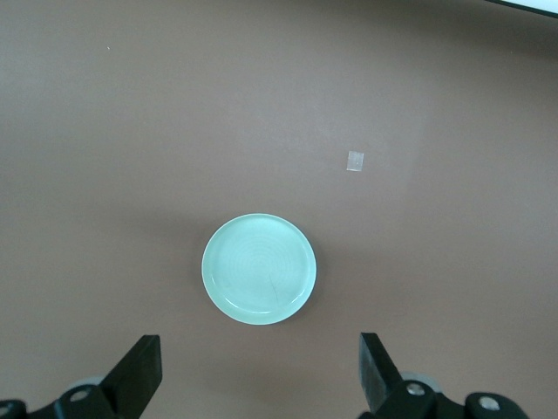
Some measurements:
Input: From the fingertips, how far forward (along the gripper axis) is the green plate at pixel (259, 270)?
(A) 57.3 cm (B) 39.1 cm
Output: B
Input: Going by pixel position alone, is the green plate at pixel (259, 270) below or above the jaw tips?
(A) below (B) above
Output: B
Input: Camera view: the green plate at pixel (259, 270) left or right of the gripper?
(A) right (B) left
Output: B
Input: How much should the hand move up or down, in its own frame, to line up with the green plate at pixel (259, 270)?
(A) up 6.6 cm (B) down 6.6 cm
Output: B
